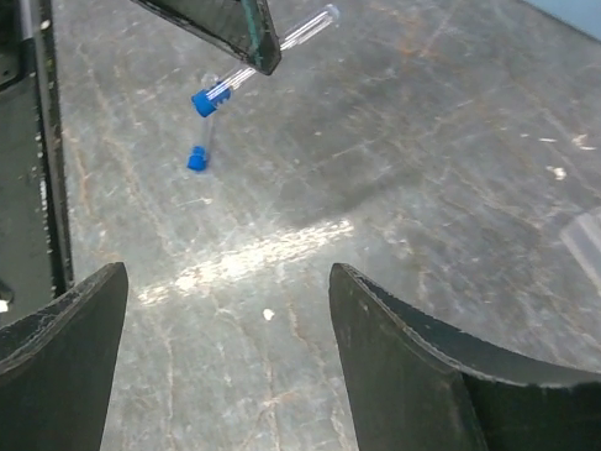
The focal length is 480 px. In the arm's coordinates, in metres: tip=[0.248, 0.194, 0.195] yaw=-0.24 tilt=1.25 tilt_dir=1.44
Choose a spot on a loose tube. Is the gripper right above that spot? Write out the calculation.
Loose tube: pixel (200, 143)
Going straight down, the gripper lands at: (316, 341)
Offset right in the image ≈ -0.082 m
Offset up in the image ≈ 0.157 m
Image right, in the arm's axes = (cos(yaw), sin(yaw)) = (cos(-0.24), sin(-0.24)) = (0.971, -0.238)
Image up, in the arm's axes = (-sin(yaw), cos(yaw)) = (0.238, 0.971)
Move = offset right · image right + offset up · image up = -0.082 · (0.971, -0.238) + 0.157 · (0.238, 0.971) = (-0.042, 0.172) m
Target = tip + move = (0.248, 0.194) + (-0.042, 0.172) = (0.206, 0.366) m
Distance to move = √((-0.042)² + 0.172²) = 0.177 m
Lined up (within 0.02 m)? 0.177 ≥ 0.02, so no
